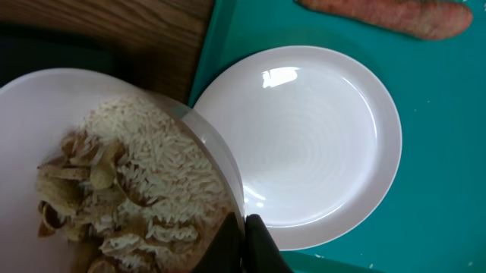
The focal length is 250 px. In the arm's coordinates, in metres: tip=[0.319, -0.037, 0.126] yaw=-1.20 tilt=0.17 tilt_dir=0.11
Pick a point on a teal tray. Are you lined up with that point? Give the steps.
Teal tray: at (421, 235)
Going straight down, the gripper lands at: (236, 134)
Offset right in the picture: about 0.199 m
Offset up in the picture: about -0.117 m
Picture right, in the arm's axes = (cos(yaw), sin(yaw)) = (cos(-1.20), sin(-1.20)) = (0.362, -0.932)
Picture up, in the arm's axes = (-sin(yaw), cos(yaw)) = (0.932, 0.362)
Move = offset right * picture right + offset up * picture up = 0.199 * (0.362, -0.932) + (-0.117) * (0.932, 0.362) = (-0.037, -0.228) m
Goal = tip + move = (0.319, -0.037) + (-0.037, -0.228) = (0.282, -0.265) m
Distance to move = sqrt((-0.037)^2 + (-0.228)^2) = 0.231 m
Lined up (within 0.02 m)? 0.231 >= 0.02, so no
